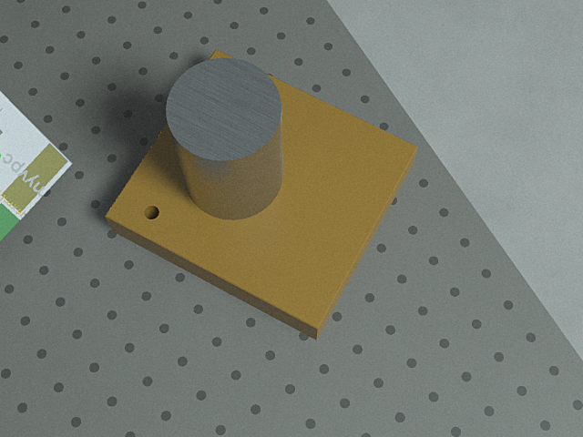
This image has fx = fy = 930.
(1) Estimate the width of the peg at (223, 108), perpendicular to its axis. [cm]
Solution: ~4.4 centimetres.
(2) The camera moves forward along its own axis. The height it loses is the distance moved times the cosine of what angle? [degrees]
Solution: ~21°.
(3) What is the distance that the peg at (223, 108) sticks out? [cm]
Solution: ~6.3 centimetres.
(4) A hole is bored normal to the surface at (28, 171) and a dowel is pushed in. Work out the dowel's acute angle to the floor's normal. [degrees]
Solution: ~46°.
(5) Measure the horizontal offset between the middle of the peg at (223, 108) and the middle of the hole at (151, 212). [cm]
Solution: ~4.0 centimetres.
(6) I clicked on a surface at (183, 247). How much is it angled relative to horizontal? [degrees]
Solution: ~0°.
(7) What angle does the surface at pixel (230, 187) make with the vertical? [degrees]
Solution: ~0°.
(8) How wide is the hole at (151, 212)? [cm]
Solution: ~0.7 centimetres.
